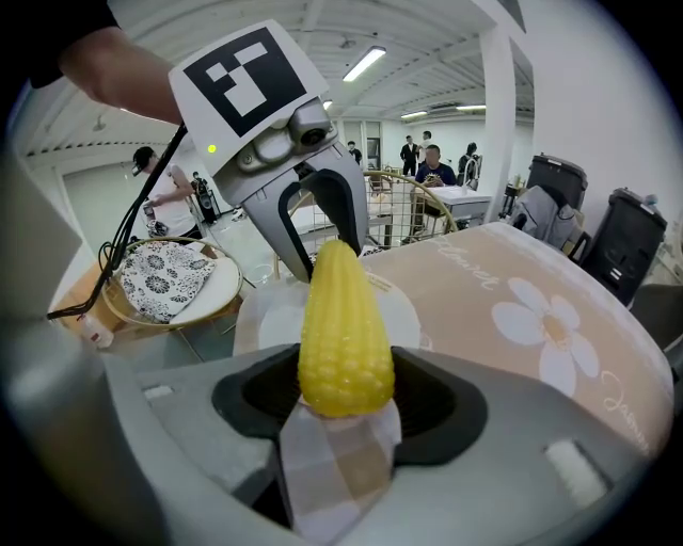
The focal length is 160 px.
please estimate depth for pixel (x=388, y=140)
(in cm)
463.1 centimetres
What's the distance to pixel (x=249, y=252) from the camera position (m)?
2.196 metres
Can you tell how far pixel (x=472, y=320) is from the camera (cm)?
14.3 centimetres
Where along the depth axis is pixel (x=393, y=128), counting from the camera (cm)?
437.0 centimetres
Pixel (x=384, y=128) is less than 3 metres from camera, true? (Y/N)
N
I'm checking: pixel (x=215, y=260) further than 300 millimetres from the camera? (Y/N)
Y
